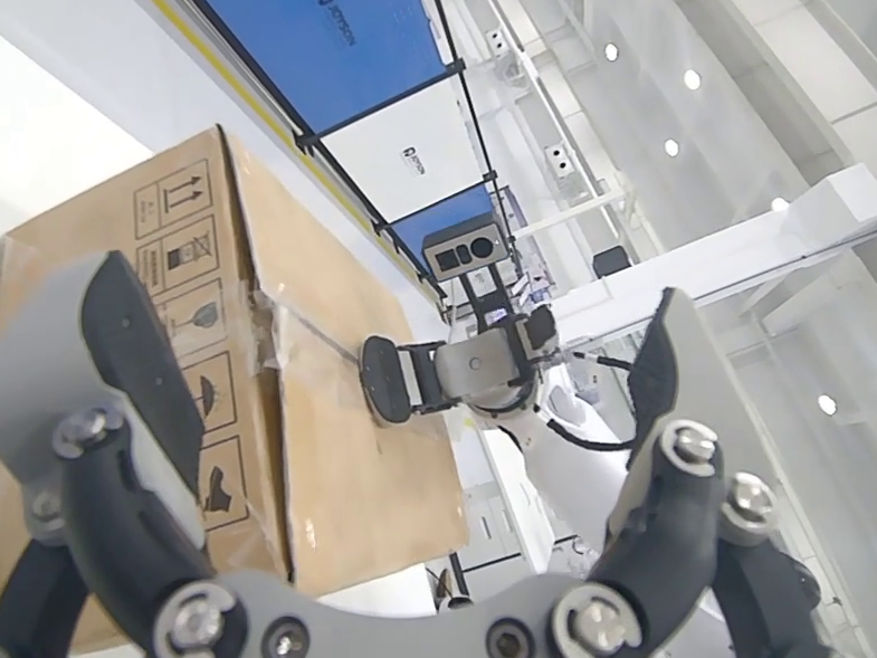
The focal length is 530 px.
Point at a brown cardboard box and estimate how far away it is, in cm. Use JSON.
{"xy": [327, 499], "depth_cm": 24.1}
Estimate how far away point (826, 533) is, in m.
5.225
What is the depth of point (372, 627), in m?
0.060
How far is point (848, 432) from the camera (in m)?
5.431
